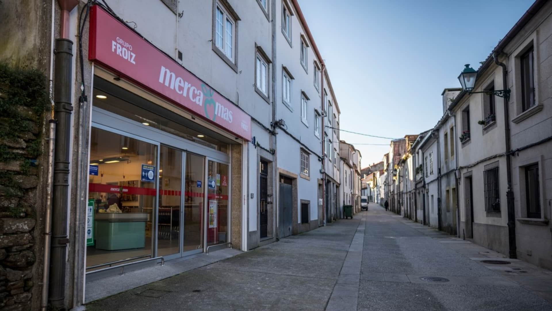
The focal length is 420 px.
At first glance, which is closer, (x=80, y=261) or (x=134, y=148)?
(x=80, y=261)

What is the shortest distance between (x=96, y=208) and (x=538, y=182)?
9.26 m

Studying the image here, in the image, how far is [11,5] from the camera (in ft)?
17.4

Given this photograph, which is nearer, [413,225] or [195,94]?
[195,94]

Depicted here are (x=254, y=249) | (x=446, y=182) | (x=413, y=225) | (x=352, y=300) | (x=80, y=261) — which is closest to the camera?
(x=80, y=261)

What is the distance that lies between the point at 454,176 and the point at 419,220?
1381cm

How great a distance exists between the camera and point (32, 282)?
4551 millimetres

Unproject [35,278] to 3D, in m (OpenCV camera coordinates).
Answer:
(-2.64, 1.35, 4.58)

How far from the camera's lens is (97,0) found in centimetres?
568

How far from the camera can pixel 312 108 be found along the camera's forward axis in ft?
74.6

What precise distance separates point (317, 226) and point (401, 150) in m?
39.6

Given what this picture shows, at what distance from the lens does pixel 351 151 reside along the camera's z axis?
2026 inches

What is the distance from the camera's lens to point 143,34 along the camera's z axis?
6.74m

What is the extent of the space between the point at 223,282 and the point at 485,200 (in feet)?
31.5

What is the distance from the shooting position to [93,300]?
548cm

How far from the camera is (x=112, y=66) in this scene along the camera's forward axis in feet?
18.7

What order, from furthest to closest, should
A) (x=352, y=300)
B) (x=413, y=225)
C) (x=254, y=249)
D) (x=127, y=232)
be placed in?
1. (x=413, y=225)
2. (x=254, y=249)
3. (x=127, y=232)
4. (x=352, y=300)

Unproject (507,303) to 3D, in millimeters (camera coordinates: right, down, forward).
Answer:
(3328, 2127, 6004)

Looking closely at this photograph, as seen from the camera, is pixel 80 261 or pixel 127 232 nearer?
pixel 80 261

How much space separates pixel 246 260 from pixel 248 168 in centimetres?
278

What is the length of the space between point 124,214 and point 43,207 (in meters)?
2.63

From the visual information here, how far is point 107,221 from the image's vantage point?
6.93 meters

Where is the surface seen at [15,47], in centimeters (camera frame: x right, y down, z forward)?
(-323, -133, 517)
